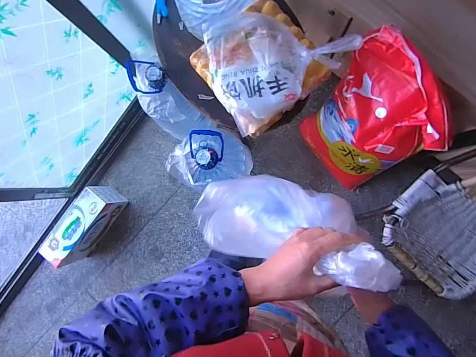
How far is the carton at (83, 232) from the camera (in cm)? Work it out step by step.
Opposite edges: (112, 187), (51, 265)
True size ≈ 43.8 cm
Size in pixels = √((112 - 51)² + (265 - 187)²) = 99 px
Focal length ≈ 290 px
Distance = focal length × true size / size in pixels = 290 × 43.8 / 99 = 128.3 cm
